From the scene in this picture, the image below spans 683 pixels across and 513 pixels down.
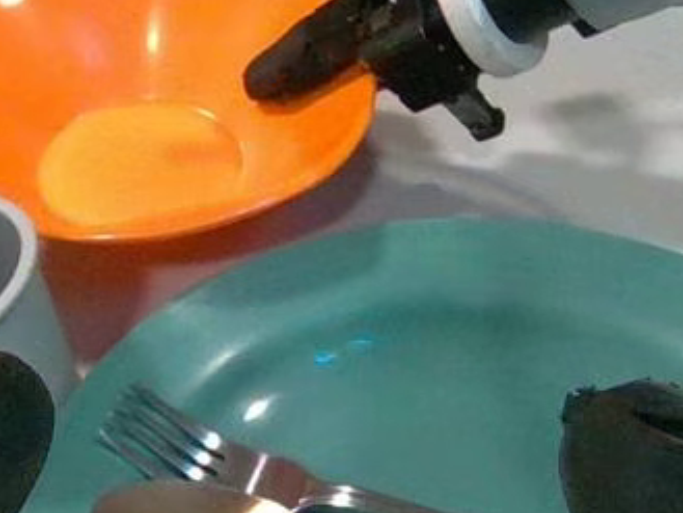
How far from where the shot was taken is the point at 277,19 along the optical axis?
0.38 meters

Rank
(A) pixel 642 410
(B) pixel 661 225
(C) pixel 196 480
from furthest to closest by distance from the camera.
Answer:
(B) pixel 661 225 → (C) pixel 196 480 → (A) pixel 642 410

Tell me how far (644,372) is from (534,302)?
0.04m

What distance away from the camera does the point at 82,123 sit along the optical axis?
39.6cm

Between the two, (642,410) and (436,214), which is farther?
(436,214)

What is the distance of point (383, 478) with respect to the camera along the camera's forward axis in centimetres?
24.1

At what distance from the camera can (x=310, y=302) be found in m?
0.28

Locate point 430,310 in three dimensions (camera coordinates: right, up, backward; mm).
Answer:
(28, -18, -279)

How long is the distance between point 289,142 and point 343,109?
0.03m

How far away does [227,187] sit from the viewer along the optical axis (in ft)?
1.18

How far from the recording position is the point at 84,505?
216 millimetres

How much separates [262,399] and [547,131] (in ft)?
0.65

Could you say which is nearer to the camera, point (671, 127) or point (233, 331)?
point (233, 331)

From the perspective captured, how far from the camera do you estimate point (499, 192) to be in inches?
14.08

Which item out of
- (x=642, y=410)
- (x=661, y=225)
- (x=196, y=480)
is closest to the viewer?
(x=642, y=410)

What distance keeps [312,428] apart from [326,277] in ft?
0.17

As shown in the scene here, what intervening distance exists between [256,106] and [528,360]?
0.17 m

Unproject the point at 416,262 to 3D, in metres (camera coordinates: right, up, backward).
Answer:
(0.024, -0.003, -0.284)

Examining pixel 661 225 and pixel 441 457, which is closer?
pixel 441 457

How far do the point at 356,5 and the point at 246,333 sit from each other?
124 millimetres

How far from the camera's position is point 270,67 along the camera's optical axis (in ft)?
1.12

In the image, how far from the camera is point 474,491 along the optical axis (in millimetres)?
237

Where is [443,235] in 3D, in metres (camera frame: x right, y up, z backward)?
(0.033, 0.006, -0.286)
